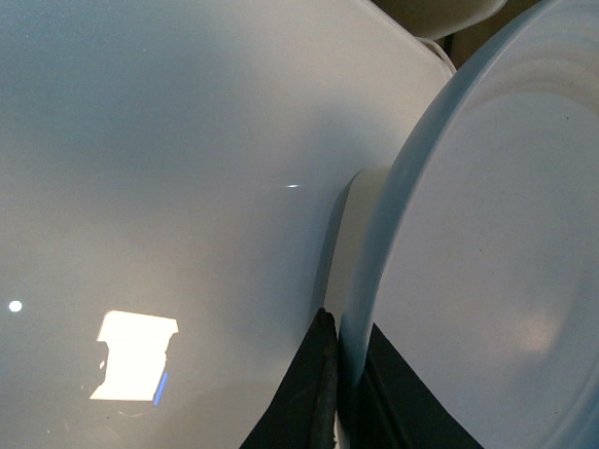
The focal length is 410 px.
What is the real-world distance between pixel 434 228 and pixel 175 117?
1.046 ft

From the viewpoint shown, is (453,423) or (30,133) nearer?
(453,423)

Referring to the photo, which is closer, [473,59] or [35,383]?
[473,59]

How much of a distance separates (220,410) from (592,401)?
0.320 metres

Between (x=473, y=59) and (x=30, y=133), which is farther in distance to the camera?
(x=30, y=133)

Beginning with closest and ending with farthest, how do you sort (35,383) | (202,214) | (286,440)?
(286,440)
(35,383)
(202,214)

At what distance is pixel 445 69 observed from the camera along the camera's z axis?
0.605 meters

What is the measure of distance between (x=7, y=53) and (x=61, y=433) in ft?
0.964

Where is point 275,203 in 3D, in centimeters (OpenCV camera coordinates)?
(-2.6, -2.2, 43.8)

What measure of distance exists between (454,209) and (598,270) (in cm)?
10.0

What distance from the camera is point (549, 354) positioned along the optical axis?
165 mm

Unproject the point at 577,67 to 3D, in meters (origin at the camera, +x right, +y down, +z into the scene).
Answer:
(0.091, -0.051, 0.133)

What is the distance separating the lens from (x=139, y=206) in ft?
1.181

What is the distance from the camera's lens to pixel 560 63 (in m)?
0.128

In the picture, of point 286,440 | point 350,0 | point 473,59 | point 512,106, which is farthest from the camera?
point 350,0

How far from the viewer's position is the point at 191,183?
0.388m

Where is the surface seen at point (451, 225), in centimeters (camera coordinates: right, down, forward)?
(4.6, 0.0, 12.3)

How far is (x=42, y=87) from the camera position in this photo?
32.1 centimetres

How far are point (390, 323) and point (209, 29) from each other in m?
0.377

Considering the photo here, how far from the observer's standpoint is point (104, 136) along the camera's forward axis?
346 millimetres

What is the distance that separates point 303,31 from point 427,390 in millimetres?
465

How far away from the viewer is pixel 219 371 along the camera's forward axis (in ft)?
1.303

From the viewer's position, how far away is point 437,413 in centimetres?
6.6
